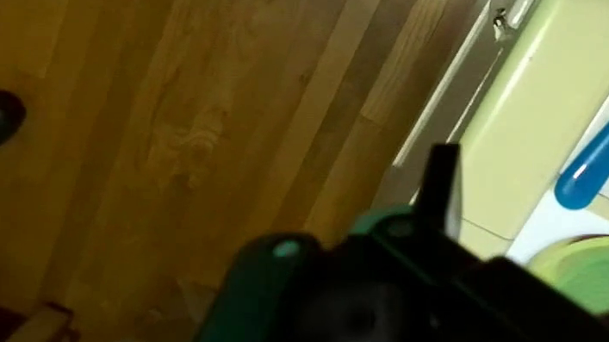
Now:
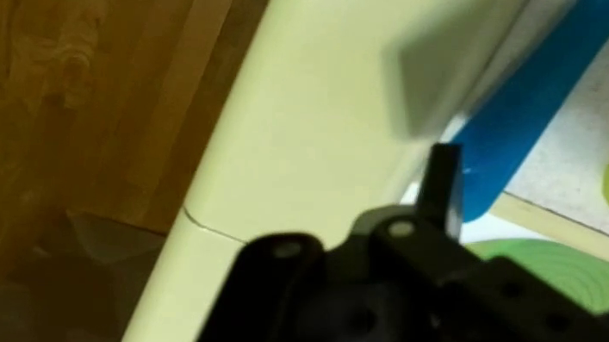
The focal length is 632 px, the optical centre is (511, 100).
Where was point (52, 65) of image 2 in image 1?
[183, 150]
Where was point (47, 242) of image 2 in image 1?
[161, 306]
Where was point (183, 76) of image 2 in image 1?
[287, 159]
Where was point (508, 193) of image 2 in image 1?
[601, 194]
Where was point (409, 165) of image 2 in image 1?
[550, 175]
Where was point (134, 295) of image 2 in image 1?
out of view
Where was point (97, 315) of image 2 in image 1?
out of view
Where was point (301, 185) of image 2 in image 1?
[494, 185]
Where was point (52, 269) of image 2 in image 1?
[165, 329]
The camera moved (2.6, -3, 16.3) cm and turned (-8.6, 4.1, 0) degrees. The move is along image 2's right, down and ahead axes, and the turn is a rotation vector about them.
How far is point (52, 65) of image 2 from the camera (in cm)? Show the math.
In image 1: (183, 150)
Lens distortion: small
With the camera's turn undone = (183, 150) rotated by (8.6, -4.1, 0) degrees = (123, 55)
Disparity in x = 123 − 52 = 71 px
Pixels from centre = 123 − 511 = -388 px
Depth = (focal length × move right − pixels from centre × move ahead) / disparity = (632 × 2.6 − (-388) × 16.3) / 71 = (1643.2 − (-6324.4)) / 71 = 7967.6 / 71 = 112.2 cm
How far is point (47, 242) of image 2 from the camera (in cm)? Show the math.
In image 1: (161, 306)
Lens distortion: small
With the camera's turn undone = (161, 306) rotated by (8.6, -4.1, 0) degrees = (114, 212)
Disparity in x = 114 − 47 = 67 px
Pixels from centre = 114 − 511 = -397 px
Depth = (focal length × move right − pixels from centre × move ahead) / disparity = (632 × 2.6 − (-397) × 16.3) / 67 = (1643.2 − (-6471.1)) / 67 = 8114.3 / 67 = 121.1 cm
